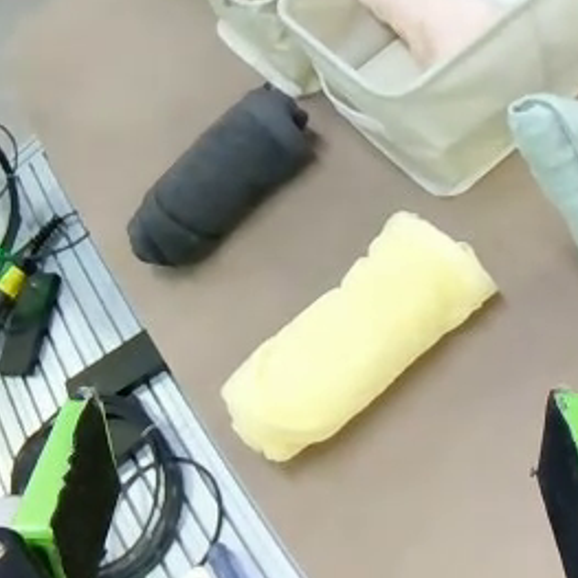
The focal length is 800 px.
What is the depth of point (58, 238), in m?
1.108
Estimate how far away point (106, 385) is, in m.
0.899
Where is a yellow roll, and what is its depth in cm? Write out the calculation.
Pixel: (418, 282)
Edges: (249, 445), (456, 241)
Apparent size = √((456 - 249)² + (445 - 241)²) = 291 px
Physical size ≈ 21.9 cm
Distance from the camera = focal length · physical size / apparent size = 800 · 21.9 / 291 = 60.2 cm
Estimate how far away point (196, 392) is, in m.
0.691
